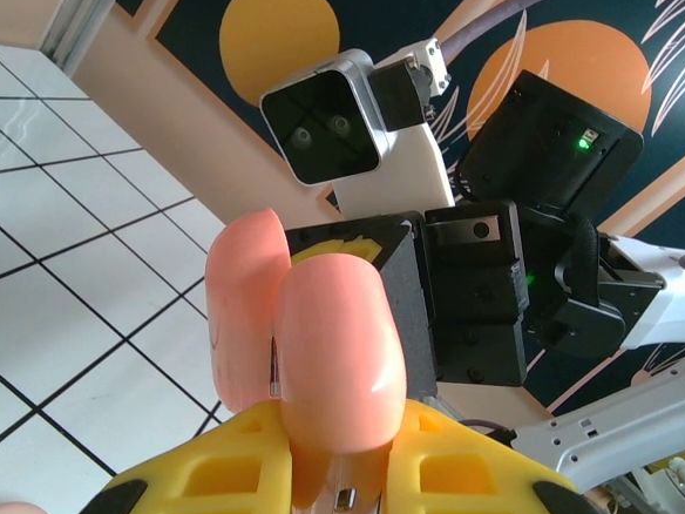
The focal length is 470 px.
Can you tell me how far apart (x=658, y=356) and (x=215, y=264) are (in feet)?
2.598

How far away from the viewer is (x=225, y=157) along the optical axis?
2.359 feet

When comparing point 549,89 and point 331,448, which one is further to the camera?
point 549,89

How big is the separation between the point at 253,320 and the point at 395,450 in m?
0.041

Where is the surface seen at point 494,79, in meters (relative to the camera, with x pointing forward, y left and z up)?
(0.623, -0.203, 0.238)

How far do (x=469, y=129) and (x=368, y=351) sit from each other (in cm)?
63.3

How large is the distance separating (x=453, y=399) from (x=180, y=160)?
59.2cm

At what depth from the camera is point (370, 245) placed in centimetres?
15.9

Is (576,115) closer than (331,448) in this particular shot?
No

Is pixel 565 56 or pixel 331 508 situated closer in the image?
pixel 331 508

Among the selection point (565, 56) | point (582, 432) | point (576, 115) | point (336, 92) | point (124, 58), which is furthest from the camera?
point (124, 58)

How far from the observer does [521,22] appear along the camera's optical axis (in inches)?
23.54

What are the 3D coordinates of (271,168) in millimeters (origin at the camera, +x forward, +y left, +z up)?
(712, 109, 136)

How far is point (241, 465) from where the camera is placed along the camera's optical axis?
6.8 cm

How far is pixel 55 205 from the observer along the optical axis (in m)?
0.451

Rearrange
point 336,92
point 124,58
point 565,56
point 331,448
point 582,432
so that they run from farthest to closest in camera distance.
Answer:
1. point 124,58
2. point 565,56
3. point 582,432
4. point 336,92
5. point 331,448

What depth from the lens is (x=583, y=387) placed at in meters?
0.730

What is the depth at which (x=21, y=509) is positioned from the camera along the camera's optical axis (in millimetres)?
244

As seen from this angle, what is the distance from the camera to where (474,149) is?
24.0cm

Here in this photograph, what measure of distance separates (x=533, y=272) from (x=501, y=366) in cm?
10.6

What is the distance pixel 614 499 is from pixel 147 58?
130.4 cm

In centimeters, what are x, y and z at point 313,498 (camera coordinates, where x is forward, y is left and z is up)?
(7.4, 0.5, -3.9)

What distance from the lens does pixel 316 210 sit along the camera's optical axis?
2.361ft
